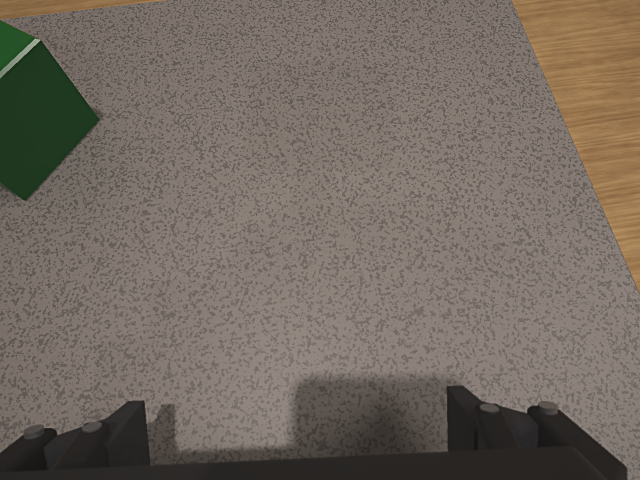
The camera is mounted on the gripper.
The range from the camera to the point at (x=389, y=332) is 0.17 meters.
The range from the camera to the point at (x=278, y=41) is 0.23 meters.
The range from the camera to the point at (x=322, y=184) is 0.20 meters.
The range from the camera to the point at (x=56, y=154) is 0.20 meters.
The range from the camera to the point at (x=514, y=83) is 0.22 meters.
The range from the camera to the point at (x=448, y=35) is 0.23 meters.
